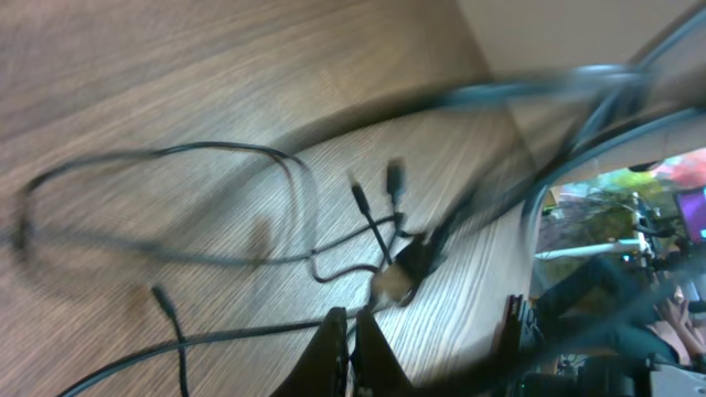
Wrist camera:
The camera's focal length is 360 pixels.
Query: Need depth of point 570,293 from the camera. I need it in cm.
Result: 164.9 cm
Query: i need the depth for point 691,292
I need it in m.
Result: 1.550 m
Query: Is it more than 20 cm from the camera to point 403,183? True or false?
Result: true
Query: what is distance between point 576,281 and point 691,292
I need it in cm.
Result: 45.4 cm
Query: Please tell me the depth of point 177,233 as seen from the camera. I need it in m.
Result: 0.231 m
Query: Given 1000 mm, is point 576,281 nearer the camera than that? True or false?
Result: false
